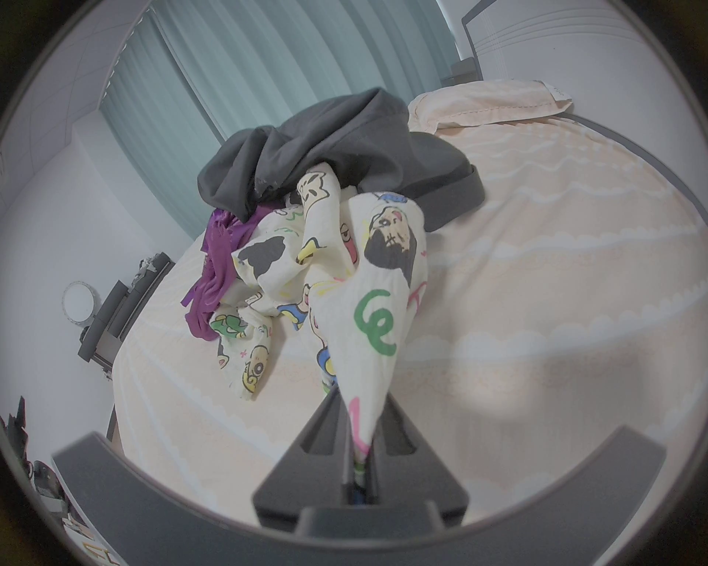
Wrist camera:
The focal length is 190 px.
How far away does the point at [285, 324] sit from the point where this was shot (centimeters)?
16.7
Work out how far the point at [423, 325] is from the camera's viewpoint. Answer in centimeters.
11.2
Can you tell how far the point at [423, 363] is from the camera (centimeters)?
9.8
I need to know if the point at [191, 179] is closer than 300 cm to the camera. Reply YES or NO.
YES
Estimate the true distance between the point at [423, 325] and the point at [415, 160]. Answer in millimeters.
110
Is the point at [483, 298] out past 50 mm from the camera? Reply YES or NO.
YES
